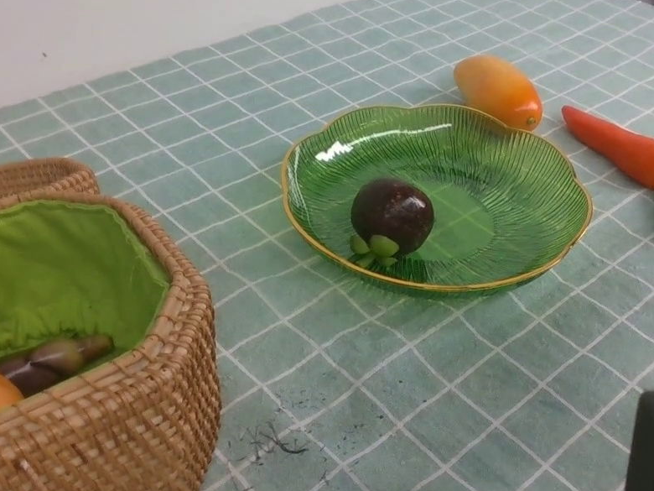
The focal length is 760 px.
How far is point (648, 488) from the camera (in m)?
0.106
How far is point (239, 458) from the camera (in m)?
0.462
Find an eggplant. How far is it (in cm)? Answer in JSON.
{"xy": [49, 363], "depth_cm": 43.7}
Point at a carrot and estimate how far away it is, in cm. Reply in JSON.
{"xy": [649, 159], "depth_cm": 71.5}
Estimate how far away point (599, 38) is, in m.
1.027
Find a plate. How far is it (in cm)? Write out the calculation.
Pixel: (496, 176)
Opposite edges: (283, 204), (588, 193)
Size in the image = sqrt((588 - 283)**2 + (204 - 193)**2) = 305 px
Actual size ~ 25.1 cm
Distance = focal length * actual size / size in the image = 760 * 25.1 / 305 = 62.5 cm
